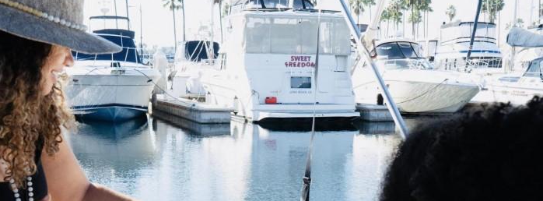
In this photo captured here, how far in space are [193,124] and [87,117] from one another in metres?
3.06

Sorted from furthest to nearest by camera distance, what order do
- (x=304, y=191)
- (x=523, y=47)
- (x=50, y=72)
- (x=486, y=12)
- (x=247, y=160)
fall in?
(x=486, y=12)
(x=523, y=47)
(x=247, y=160)
(x=304, y=191)
(x=50, y=72)

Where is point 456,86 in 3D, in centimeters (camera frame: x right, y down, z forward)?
(501, -39, 1547)

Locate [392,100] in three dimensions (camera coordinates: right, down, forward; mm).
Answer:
(445, 1, 2095)

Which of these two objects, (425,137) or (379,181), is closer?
(425,137)

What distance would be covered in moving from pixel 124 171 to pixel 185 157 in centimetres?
143

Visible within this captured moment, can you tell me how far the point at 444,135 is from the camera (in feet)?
1.93

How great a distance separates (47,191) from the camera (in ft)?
4.23

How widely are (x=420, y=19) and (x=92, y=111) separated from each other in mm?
41343

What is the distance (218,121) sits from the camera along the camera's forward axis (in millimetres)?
14312

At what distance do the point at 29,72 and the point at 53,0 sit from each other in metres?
0.17

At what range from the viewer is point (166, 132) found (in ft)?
45.3

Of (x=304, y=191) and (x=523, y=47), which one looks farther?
(x=523, y=47)

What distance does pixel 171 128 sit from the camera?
14.4 meters

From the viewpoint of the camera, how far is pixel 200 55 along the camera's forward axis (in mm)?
32808

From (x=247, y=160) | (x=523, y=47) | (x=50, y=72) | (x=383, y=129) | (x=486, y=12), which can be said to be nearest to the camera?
(x=50, y=72)

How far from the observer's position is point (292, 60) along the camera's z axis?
14.2 m

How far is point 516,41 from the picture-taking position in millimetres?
16754

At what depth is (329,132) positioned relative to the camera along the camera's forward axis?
1357cm

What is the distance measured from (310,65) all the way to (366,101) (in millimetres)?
4625

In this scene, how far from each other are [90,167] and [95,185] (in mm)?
8400

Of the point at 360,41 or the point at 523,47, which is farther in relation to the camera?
the point at 523,47

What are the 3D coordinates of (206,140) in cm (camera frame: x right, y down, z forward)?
(-142, 88, 1233)
